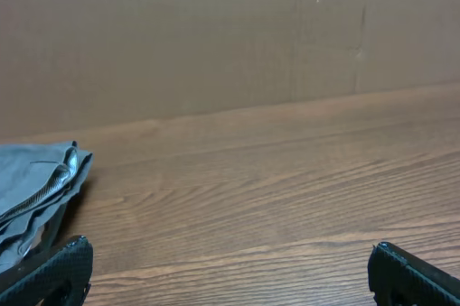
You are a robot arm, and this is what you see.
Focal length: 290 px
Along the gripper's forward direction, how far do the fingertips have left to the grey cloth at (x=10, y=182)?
7.3 in.
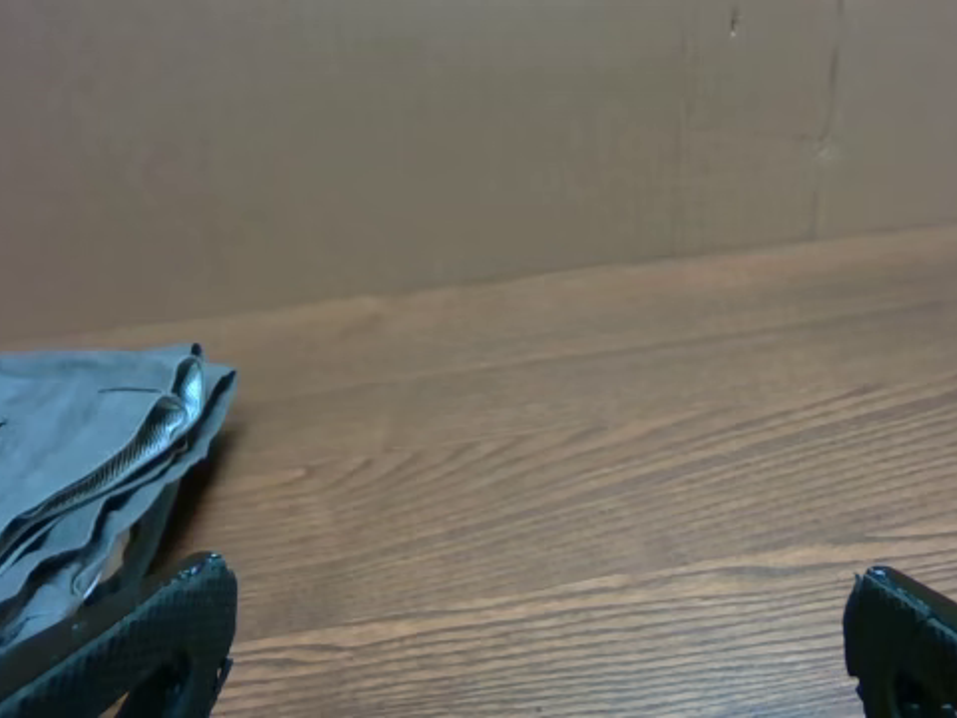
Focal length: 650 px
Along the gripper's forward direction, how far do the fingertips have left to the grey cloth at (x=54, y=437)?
7.3 in.
